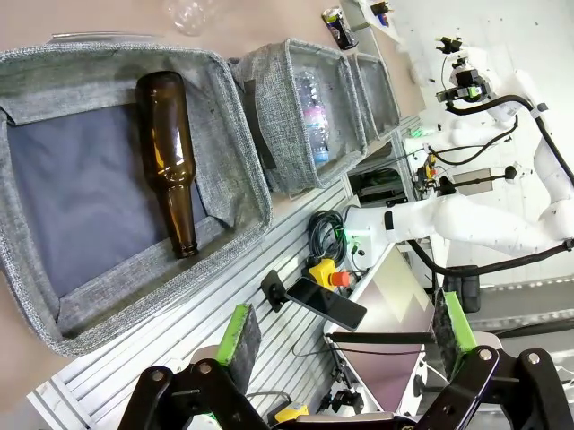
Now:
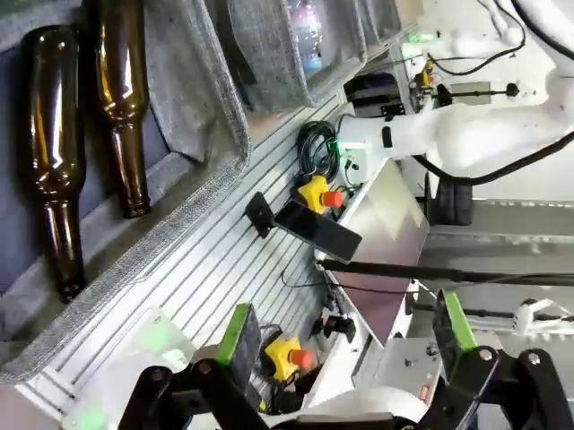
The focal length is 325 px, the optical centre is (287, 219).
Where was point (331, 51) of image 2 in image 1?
[336, 146]
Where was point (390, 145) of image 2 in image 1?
[391, 227]
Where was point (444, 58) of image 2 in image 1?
[444, 150]
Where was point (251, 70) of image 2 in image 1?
[272, 157]
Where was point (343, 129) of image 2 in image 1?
[349, 218]
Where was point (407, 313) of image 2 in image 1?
[416, 394]
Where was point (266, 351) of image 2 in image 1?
[276, 417]
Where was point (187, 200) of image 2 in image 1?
[223, 247]
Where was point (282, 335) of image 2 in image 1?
[292, 404]
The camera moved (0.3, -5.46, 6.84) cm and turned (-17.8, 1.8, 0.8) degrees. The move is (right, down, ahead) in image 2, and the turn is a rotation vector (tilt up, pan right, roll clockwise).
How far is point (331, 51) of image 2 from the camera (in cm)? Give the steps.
Match in image 1: (336, 146)
Lens distortion: too large to triangulate
Depth ≈ 51.0 cm
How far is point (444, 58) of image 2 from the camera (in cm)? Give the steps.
Match in image 1: (444, 150)
Lens distortion: too large to triangulate
Depth ≈ 168.1 cm
